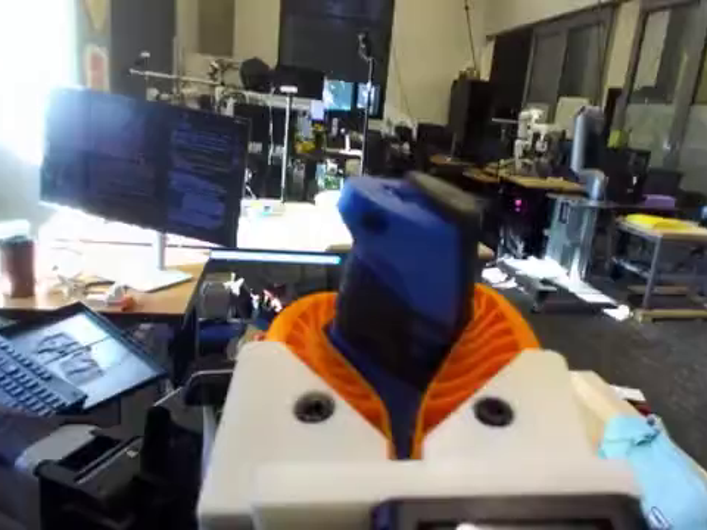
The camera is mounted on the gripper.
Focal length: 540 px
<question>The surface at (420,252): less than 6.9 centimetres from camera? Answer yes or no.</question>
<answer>No</answer>
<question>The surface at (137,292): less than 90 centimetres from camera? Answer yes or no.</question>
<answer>No</answer>
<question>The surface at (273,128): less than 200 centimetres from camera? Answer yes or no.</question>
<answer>No</answer>
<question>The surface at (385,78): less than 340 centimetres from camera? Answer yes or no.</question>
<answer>No</answer>
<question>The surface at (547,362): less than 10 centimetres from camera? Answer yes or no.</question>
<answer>No</answer>
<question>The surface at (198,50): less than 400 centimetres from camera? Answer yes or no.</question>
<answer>No</answer>
